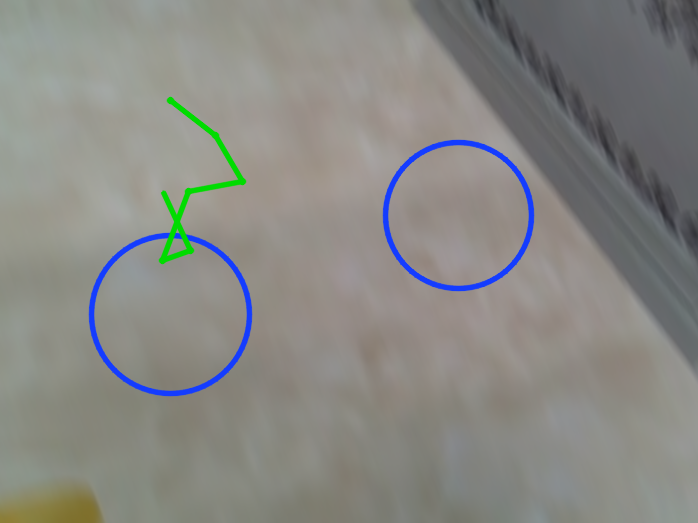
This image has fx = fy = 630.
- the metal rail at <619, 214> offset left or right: 0.11 meters to the right
